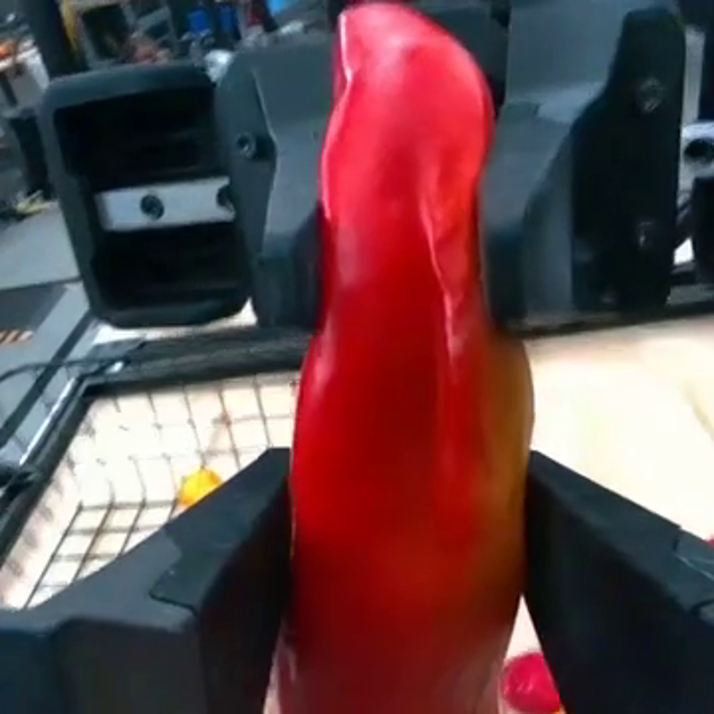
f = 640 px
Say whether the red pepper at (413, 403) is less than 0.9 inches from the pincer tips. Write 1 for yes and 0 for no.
0

